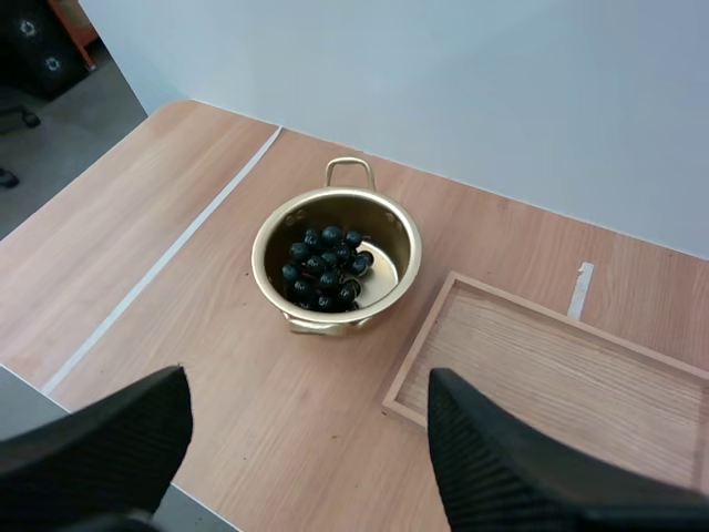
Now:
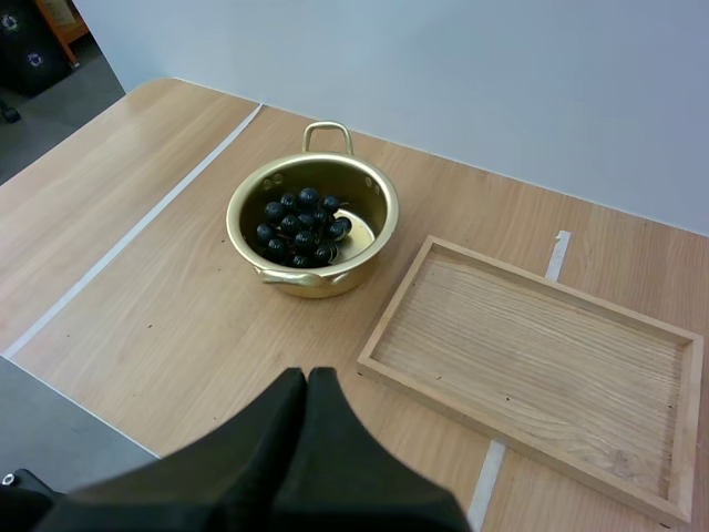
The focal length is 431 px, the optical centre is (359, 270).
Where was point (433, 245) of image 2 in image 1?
[456, 281]
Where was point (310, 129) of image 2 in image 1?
[332, 164]
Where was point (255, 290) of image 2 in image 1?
[279, 326]
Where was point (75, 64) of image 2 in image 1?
[92, 67]
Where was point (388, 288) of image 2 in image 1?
[410, 324]
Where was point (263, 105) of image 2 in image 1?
[282, 129]
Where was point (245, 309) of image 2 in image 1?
[271, 346]
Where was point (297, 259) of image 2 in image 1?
[322, 300]
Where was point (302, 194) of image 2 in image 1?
[326, 232]
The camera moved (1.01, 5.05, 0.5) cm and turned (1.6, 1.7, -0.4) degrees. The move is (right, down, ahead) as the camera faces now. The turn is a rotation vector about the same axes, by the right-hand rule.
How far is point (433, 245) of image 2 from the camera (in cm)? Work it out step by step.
Match in image 1: (456, 281)
Lens distortion: small
With the camera's turn undone = (456, 281) rotated by (-1.6, -1.7, 0.4) degrees = (443, 294)
Shift in y = 294 - 245 = 49 px
Pixels from centre = 294 - 270 = 24 px
Depth = (focal length * move down - pixels from centre * move ahead) / shift = (431 * 5.05 - 24 * 0.5) / 49 = (2176.55 - 12) / 49 = 2164.55 / 49 = 44.2 cm
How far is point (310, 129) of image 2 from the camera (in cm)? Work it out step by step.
Match in image 1: (332, 164)
Lens distortion: small
With the camera's turn undone = (332, 164) rotated by (-1.6, -1.7, 0.4) degrees = (320, 176)
Shift in y = 176 - 129 = 47 px
Pixels from centre = 176 - 270 = -94 px
Depth = (focal length * move down - pixels from centre * move ahead) / shift = (431 * 5.05 - (-94) * 0.5) / 47 = (2176.55 - (-47)) / 47 = 2223.55 / 47 = 47.3 cm
